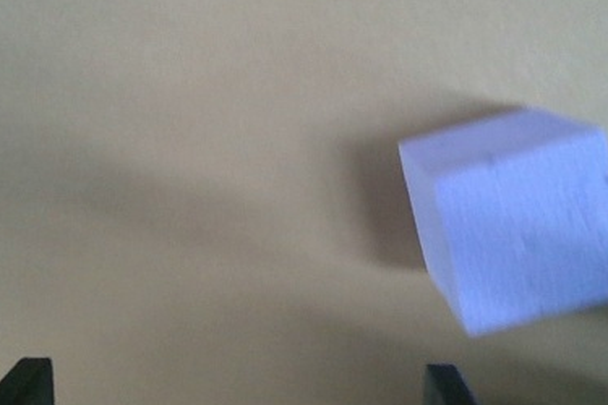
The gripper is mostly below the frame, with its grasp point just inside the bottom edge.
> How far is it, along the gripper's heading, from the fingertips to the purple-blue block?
4.5 cm
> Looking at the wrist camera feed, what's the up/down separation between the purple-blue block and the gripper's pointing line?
up 4.7 cm
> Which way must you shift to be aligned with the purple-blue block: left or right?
right
